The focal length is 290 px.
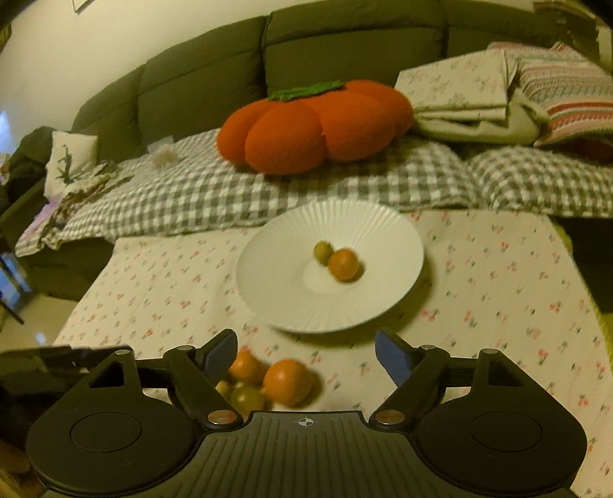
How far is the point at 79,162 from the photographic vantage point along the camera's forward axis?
940mm

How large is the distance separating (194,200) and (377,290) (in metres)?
0.367

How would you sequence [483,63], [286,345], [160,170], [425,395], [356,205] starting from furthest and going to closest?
[160,170], [483,63], [356,205], [286,345], [425,395]

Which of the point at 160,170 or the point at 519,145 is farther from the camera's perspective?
the point at 160,170

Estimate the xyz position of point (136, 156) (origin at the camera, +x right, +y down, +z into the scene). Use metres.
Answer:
(-0.734, -0.465, 1.006)

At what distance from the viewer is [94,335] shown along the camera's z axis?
0.350m

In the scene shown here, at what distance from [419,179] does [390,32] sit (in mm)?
606

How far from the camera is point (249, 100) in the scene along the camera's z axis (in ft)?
2.738

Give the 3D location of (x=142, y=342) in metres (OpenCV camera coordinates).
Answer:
(-0.220, 0.103, 0.326)

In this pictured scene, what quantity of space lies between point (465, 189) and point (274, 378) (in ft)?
1.188

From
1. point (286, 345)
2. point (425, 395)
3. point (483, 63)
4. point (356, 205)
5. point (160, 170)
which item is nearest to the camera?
point (425, 395)

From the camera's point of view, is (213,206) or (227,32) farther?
(227,32)

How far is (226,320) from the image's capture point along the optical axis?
0.327 meters

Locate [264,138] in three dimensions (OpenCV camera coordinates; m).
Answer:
(-0.065, -0.191, 0.398)

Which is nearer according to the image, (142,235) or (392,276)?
(392,276)

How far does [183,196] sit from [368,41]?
2.302 ft

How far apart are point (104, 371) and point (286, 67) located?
38.42 inches

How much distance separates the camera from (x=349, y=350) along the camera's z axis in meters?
0.266

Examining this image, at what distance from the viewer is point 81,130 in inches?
38.75

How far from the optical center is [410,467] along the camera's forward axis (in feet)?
0.134

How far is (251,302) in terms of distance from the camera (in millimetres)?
292

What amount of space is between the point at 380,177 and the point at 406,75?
0.428 meters

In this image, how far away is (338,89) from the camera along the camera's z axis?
43.7cm
